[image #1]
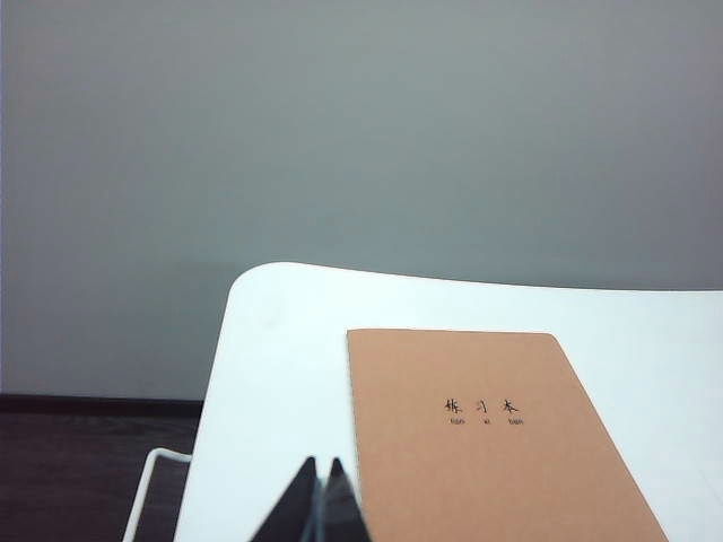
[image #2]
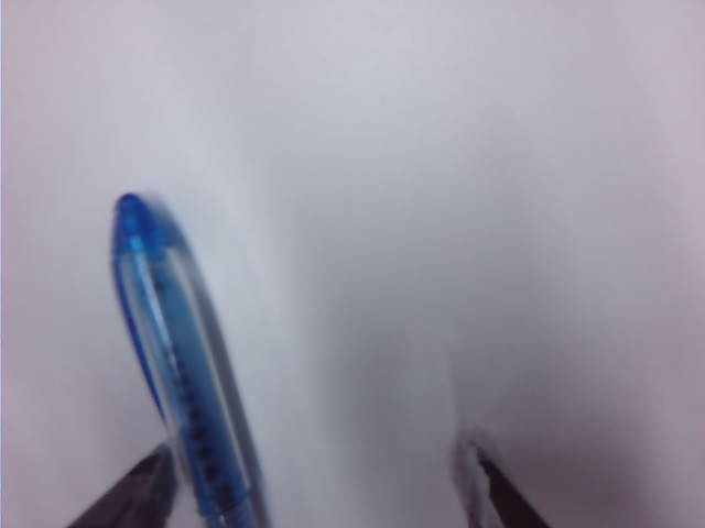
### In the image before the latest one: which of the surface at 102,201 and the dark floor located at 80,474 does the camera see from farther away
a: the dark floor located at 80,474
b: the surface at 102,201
a

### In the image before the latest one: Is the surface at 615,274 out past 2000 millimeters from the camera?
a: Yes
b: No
b

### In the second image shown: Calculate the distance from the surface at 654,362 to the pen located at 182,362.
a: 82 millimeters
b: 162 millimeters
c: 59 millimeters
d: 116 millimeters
a

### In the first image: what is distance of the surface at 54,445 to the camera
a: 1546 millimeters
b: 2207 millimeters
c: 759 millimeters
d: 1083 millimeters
d

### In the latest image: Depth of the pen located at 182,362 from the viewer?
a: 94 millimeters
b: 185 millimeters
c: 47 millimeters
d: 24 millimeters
a

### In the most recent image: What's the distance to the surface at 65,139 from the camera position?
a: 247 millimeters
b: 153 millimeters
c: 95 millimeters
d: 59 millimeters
c

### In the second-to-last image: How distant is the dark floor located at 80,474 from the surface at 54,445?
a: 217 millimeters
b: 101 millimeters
b

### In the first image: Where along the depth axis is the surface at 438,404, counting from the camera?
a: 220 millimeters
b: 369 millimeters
b

